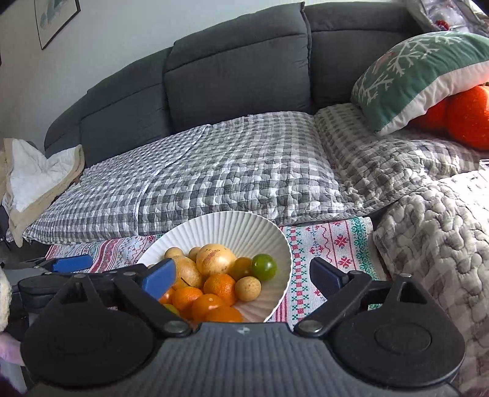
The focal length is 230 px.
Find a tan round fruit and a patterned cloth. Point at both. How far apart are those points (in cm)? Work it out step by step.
Tan round fruit: at (247, 288), depth ~ 21.1 cm
Patterned cloth: at (345, 243), depth ~ 24.8 cm
Offset across the image ~ 12.3 cm
Depth offset = 24.8 - 21.1 = 3.7 cm
Straight-line distance = sqrt(offset across the image**2 + depth offset**2) = sqrt(12.3**2 + 3.7**2) = 12.8 cm
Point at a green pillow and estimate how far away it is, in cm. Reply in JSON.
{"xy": [379, 89], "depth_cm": 29.7}
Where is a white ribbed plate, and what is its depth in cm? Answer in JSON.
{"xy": [250, 234], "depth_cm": 28.8}
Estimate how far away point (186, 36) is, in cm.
77.8
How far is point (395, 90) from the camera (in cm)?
26.5
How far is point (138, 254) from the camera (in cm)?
35.7
